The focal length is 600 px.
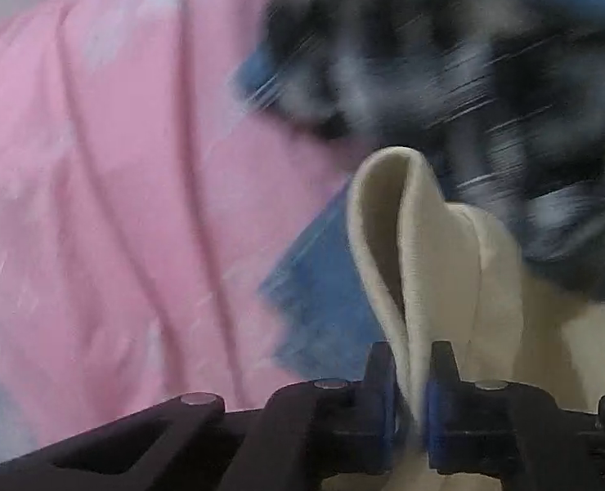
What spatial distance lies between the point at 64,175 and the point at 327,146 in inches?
7.96

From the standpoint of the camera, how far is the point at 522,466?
72mm

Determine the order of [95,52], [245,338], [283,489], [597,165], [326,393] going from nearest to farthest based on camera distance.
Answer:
[283,489] < [326,393] < [597,165] < [245,338] < [95,52]

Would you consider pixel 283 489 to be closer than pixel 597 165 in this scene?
Yes

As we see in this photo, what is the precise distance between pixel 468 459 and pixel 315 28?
31.1 centimetres

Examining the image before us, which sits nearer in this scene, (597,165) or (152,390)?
(597,165)

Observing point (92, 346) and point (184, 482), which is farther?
point (92, 346)

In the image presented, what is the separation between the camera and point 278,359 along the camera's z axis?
1.245ft

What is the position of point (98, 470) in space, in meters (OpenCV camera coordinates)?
(-0.028, 0.030, 0.074)

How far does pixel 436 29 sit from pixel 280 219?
0.564ft

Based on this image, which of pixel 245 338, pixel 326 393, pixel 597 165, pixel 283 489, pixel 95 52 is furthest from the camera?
pixel 95 52

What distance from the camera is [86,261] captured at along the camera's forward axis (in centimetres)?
43.4

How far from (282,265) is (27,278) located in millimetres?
209

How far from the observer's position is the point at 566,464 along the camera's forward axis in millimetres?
68

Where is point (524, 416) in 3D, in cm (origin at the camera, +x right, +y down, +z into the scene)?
(3.2, 2.6, 8.4)

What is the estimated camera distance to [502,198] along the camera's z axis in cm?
28.4

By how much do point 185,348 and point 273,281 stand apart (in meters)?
0.079

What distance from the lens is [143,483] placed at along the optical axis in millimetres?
68

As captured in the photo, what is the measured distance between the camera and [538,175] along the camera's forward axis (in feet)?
0.942

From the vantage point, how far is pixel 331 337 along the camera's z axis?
36.0 centimetres

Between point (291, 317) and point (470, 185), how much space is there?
0.470ft

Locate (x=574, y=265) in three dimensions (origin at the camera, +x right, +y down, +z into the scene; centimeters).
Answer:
(14.1, 1.2, 29.8)

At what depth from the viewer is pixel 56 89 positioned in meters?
0.456
